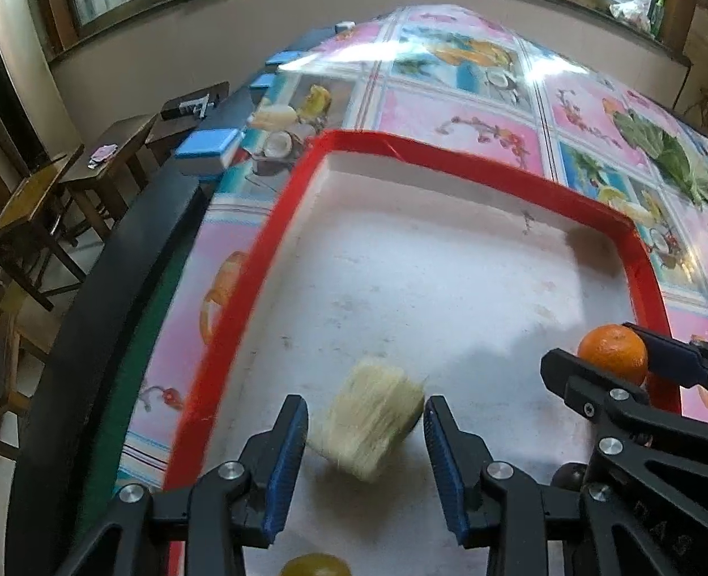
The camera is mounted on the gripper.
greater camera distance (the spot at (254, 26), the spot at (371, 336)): spot at (254, 26)
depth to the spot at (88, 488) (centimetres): 11.5
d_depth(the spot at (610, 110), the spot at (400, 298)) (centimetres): 11.0
